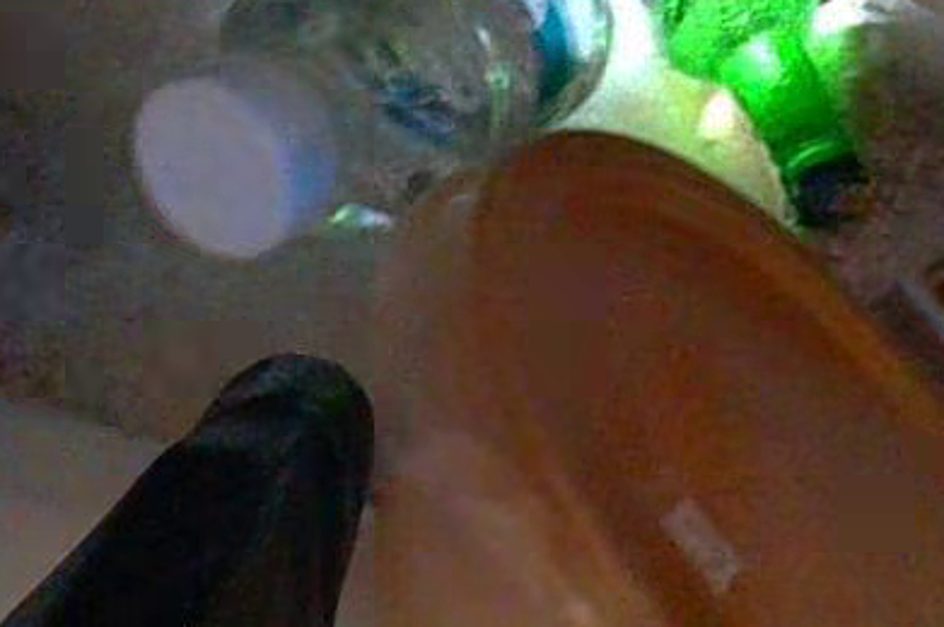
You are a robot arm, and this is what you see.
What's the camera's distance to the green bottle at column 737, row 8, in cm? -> It's roughly 35.3 cm from the lens.
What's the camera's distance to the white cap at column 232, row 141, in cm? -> It's roughly 15.8 cm from the lens.
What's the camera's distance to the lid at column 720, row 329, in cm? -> It's roughly 18.9 cm from the lens.
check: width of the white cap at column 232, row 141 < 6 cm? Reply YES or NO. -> YES
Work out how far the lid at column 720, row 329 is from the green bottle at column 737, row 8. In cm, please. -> About 20.5 cm.
